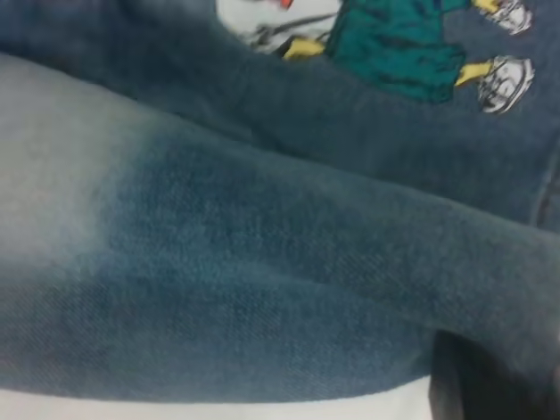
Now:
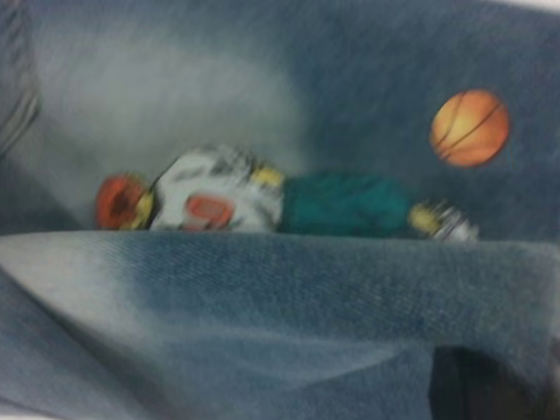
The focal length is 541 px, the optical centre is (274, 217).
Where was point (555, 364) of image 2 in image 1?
on the gripper
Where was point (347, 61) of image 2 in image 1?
out of view
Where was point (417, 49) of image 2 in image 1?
out of view
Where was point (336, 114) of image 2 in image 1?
out of view
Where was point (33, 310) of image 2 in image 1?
out of view
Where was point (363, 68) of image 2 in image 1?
out of view
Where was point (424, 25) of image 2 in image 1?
out of view
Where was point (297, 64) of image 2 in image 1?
out of view
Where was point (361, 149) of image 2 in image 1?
out of view
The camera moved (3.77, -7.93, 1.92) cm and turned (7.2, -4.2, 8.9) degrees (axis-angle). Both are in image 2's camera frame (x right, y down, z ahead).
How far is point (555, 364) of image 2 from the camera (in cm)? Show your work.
In image 1: it moves with the camera, so can't triangulate
Depth by eye ≈ 10.9 cm
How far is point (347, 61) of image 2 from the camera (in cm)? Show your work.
In image 1: out of view, so can't triangulate
Depth by eye ≈ 22.4 cm
